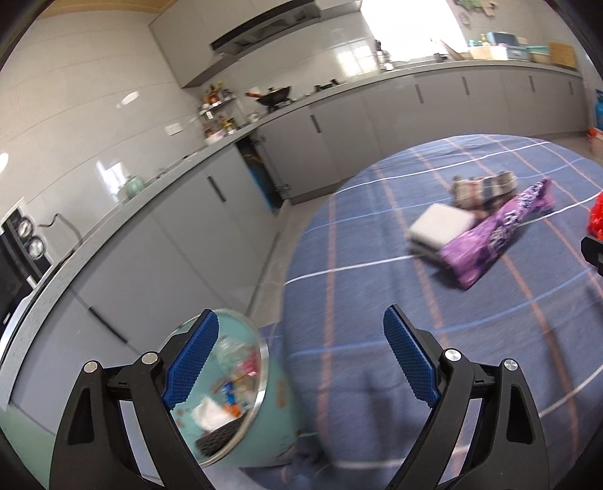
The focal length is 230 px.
distance from camera to the spot at (181, 284)? Round it. Don't use digits.
Thirty inches.
How far away does the teal trash bin at (274, 411) sit from the point where this was shot? Round it. Don't use digits.
Eight inches.
Taking depth into account, what's the distance between the spot at (181, 284) and the blue checked tablecloth at (377, 301)? Round it. Don't use digits.
Thirty inches.
Estimate the distance that separates the teal trash bin at (274, 411) and the spot at (204, 227). Round it. Don't use digits.
Thirty-five inches.
